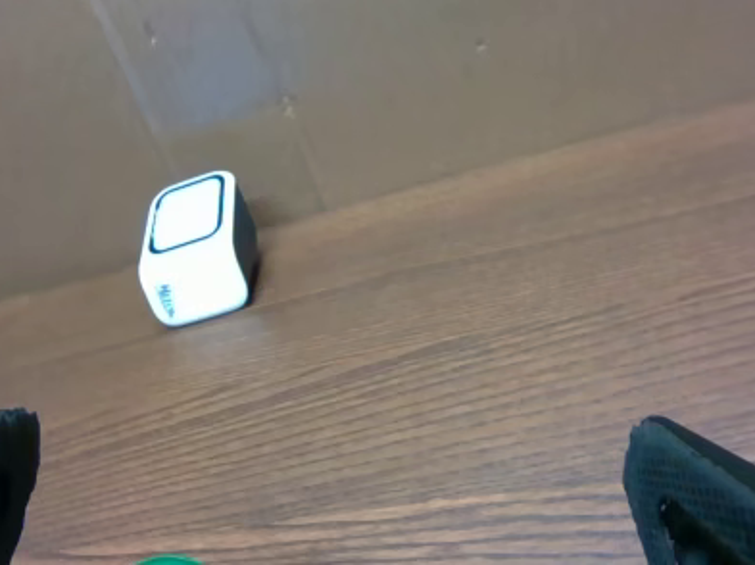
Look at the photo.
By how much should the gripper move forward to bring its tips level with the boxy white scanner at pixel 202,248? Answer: 0.39 m in the pointing direction.
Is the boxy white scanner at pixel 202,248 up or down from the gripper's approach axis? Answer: You'd move down.
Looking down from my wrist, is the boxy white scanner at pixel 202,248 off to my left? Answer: yes
